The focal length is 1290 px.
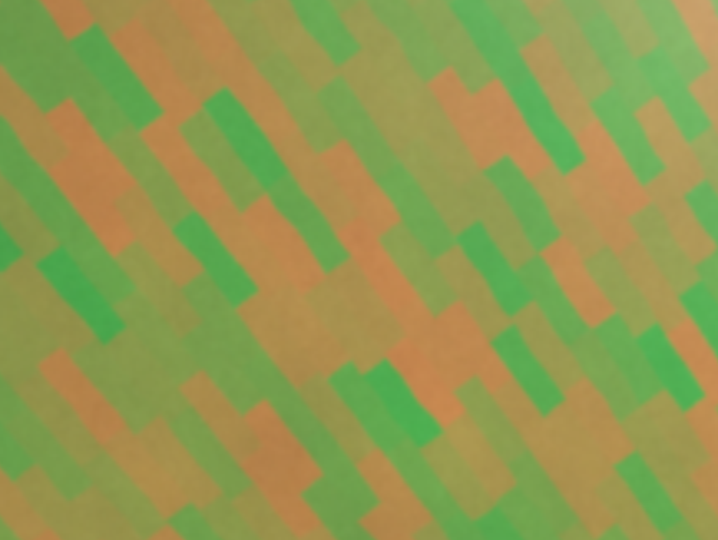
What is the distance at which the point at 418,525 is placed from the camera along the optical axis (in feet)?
1.471

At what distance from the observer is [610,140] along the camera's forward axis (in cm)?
43.8

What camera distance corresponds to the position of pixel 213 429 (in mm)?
426

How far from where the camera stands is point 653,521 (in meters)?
0.468
